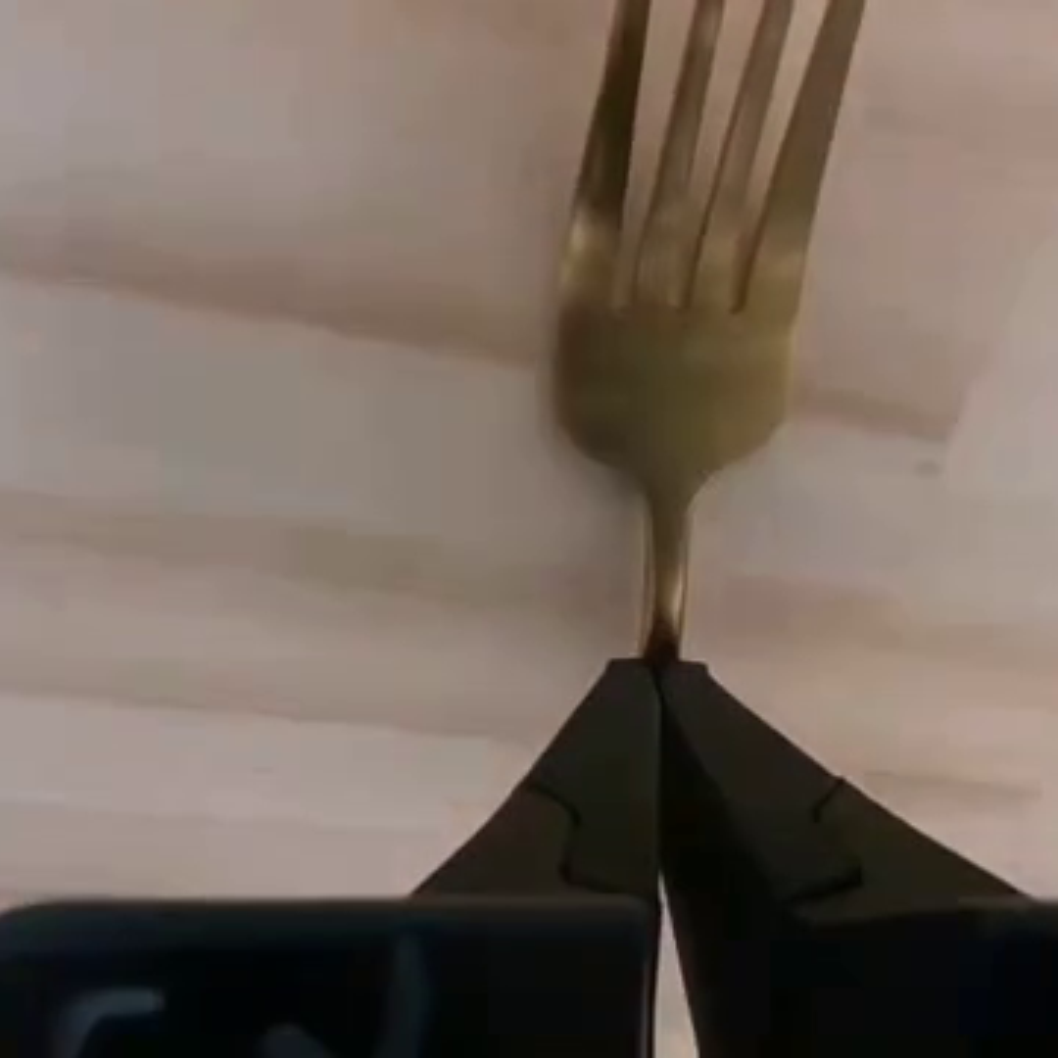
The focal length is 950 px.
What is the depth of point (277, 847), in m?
0.14
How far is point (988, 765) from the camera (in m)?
0.14
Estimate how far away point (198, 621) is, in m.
0.12
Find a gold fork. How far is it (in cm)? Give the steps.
Position in the image: (671, 336)
Opposite edges: (563, 292), (790, 337)
Span in pixels = sqrt((790 - 563)^2 + (337 - 292)^2) = 231 px
Actual span ≈ 2.4 cm
Depth = focal length * actual span / span in pixels = 950 * 2.4 / 231 = 9.9 cm
